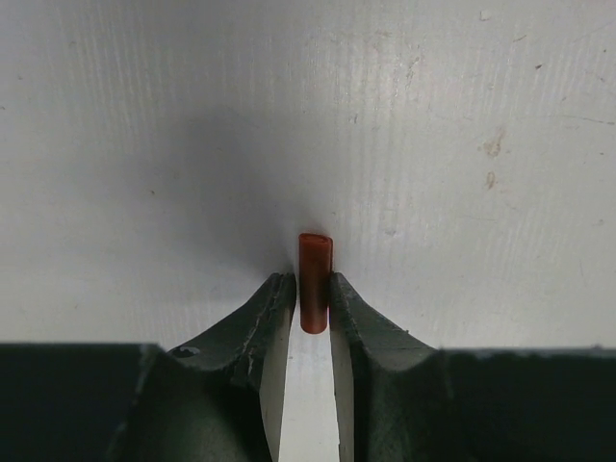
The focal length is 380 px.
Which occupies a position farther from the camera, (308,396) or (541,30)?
(308,396)

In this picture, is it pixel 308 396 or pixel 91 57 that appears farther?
pixel 308 396

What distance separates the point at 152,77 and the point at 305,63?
0.156ft

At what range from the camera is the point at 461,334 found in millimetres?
173

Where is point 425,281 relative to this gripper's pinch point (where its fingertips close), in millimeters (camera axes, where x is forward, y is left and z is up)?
(9, -49, -2)

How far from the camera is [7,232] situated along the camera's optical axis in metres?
0.13

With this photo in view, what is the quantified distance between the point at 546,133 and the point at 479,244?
4.7cm

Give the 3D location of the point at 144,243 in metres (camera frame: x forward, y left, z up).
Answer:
(0.140, 0.061, -0.003)

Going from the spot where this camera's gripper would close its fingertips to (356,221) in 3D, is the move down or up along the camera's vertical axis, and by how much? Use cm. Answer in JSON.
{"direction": "up", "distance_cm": 2.3}

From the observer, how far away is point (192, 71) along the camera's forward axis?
0.12 metres

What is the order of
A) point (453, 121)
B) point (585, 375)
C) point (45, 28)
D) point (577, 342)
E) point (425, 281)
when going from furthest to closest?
1. point (577, 342)
2. point (425, 281)
3. point (453, 121)
4. point (45, 28)
5. point (585, 375)

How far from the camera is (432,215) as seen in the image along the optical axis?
145 mm

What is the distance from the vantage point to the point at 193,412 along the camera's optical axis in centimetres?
4.5

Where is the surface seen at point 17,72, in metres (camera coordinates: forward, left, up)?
(0.112, 0.087, 0.049)

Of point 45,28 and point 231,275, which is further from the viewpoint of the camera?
point 231,275

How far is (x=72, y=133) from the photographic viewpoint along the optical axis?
12.1cm

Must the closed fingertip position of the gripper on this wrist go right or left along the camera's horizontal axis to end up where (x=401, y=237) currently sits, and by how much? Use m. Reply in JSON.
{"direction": "right", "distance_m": 0.037}

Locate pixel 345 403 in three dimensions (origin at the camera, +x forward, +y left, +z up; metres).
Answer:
(0.083, -0.008, -0.037)

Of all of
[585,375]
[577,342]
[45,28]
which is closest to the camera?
[585,375]

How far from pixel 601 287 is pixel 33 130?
23.3cm

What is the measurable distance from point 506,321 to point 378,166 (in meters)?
0.10

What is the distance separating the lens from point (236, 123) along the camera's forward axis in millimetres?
124

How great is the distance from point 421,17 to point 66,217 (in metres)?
0.14

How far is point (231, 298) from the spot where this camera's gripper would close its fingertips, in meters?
0.03

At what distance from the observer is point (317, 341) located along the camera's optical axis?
0.549 feet

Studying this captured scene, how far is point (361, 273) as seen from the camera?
0.15 meters

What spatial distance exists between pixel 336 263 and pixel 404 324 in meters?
0.05
